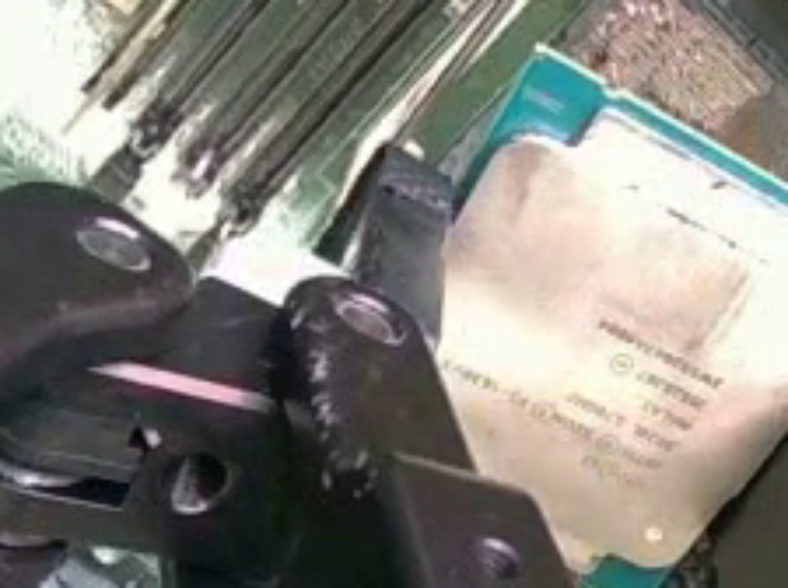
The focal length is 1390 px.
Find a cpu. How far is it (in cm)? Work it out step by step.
Location: (646, 369)
Opposite edges: (446, 236), (779, 436)
Size in pixels = √((779 − 446)² + (436 − 236)²) = 388 px
True size ≈ 4.3 cm
Distance = focal length × true size ÷ size in pixels = 1390 × 4.3 ÷ 388 = 15.4 cm
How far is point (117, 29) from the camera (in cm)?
24.2
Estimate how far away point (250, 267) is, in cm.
26.4
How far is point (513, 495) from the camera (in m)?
0.10
